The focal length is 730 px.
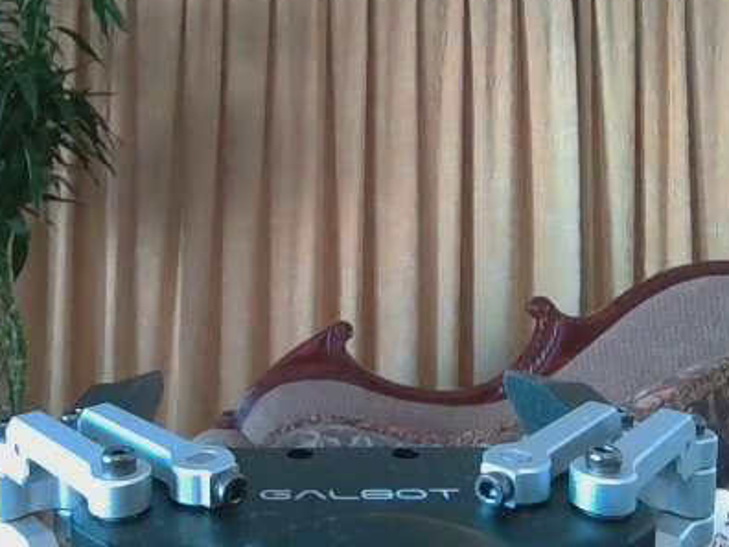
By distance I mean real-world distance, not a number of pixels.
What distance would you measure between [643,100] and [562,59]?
33.4 cm

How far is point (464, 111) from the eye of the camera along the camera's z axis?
261.7 centimetres

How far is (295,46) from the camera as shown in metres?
2.584

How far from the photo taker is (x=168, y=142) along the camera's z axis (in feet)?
8.470

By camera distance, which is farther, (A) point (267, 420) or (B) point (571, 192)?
(B) point (571, 192)

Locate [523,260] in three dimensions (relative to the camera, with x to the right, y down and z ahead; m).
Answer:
(0.556, -0.050, 2.617)

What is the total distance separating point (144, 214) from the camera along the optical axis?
258.7 centimetres

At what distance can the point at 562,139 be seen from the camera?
2570 mm

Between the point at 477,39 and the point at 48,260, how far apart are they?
1754 mm

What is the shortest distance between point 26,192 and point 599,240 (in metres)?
1.909

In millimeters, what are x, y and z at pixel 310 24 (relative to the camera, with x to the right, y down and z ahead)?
(-198, -909, 2581)

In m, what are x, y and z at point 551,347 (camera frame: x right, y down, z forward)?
(0.517, 0.202, 2.098)

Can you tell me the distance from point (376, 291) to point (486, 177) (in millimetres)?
563

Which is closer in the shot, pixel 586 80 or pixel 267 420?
pixel 267 420

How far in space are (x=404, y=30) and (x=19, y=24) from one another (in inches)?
51.35

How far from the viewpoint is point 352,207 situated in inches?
102.15

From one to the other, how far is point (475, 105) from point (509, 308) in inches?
28.59

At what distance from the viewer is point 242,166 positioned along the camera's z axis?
8.514ft

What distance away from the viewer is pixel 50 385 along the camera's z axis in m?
2.562

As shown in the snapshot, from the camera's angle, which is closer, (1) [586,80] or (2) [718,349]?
(2) [718,349]

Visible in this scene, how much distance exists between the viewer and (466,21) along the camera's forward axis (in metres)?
2.606
